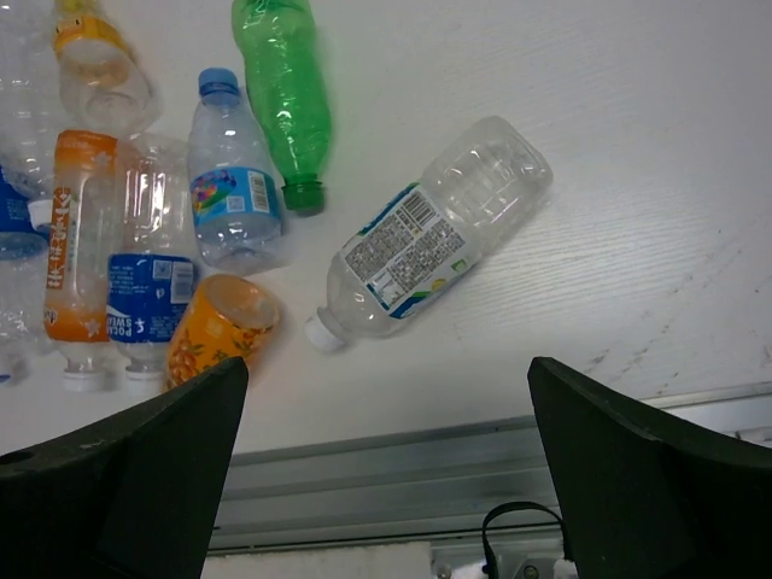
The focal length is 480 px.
Q1. If this photo were rotated 180 degrees, which side of the orange bottle at (87,217) would the blue-labelled bottle at (237,216) be on: left or right?
A1. left

Q2. If a spotlight sweeping sideways lit the orange bottle at (87,217) first and then the blue-labelled bottle at (237,216), which way was it moving, left or right?
A2. right

